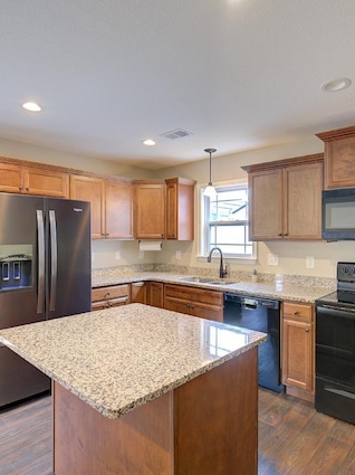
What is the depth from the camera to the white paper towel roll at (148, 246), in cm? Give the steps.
Edge pixels: (138, 245), (161, 245)
True size parallel to the image plane ~ 33.8 cm
Size in pixels = 161 - 138 = 23 px
Focal length ~ 320 px
Depth = focal length * true size / size in pixels = 320 * 33.8 / 23 = 470.3 cm
